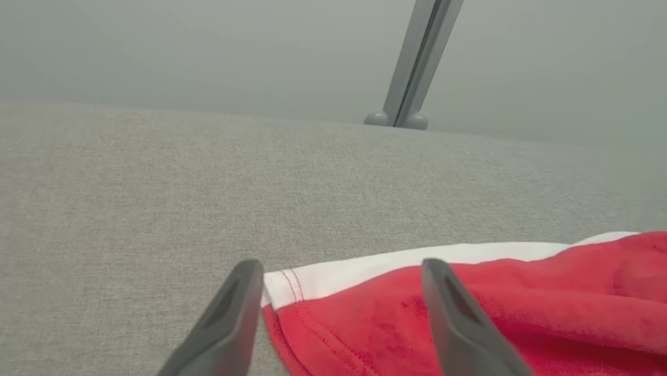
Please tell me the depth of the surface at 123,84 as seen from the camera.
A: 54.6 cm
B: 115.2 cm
A

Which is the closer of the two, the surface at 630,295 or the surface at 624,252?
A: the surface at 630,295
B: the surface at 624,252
A

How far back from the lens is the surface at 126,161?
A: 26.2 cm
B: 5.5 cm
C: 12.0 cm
A

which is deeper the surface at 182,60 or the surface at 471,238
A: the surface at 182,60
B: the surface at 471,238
A

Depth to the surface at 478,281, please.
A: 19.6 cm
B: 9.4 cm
A

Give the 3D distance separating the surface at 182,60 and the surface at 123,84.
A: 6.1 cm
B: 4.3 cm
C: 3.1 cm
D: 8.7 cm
D

